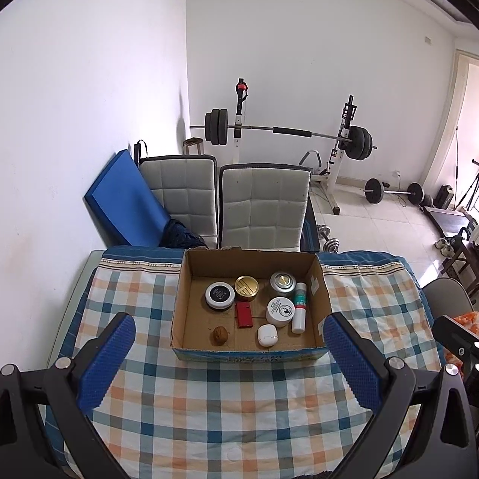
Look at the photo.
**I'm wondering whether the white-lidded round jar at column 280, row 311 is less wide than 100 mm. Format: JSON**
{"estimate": true}

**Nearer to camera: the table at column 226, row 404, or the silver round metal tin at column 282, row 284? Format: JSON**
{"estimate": "table"}

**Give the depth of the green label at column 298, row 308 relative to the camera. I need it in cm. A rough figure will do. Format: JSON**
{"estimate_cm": 53}

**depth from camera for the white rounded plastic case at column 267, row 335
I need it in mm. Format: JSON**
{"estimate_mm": 492}

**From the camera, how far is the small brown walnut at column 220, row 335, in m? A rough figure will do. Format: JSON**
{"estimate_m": 0.49}

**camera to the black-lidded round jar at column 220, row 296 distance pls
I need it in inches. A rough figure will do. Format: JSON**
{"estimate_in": 22}

